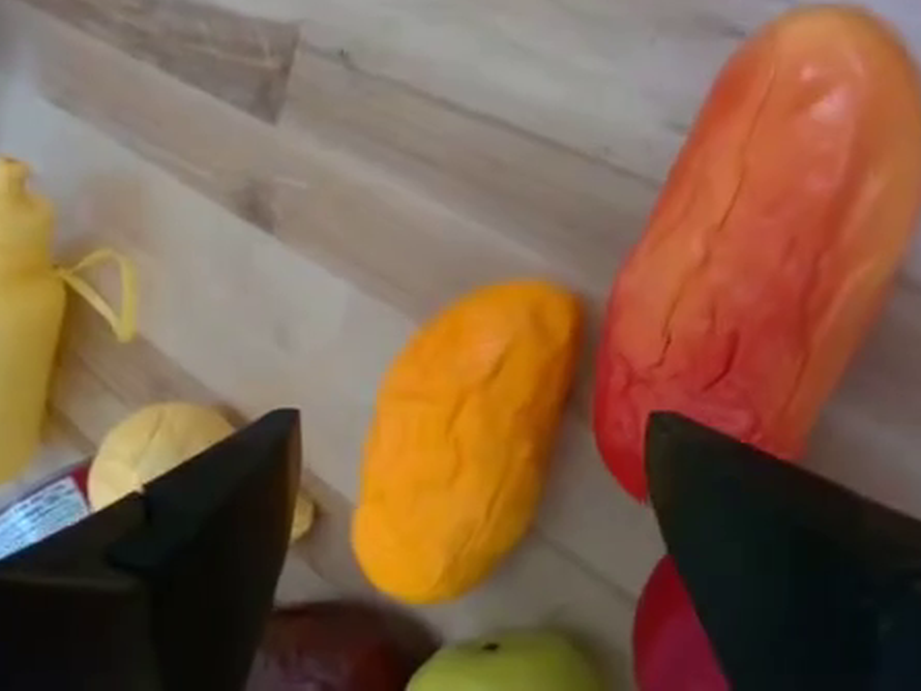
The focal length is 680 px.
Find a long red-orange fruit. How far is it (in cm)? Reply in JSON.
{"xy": [760, 257], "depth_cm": 13.2}
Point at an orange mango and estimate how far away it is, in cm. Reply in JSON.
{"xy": [470, 443], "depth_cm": 19.0}
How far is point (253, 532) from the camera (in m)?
0.08
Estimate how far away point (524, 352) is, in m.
0.18
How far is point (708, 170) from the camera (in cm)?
13.7
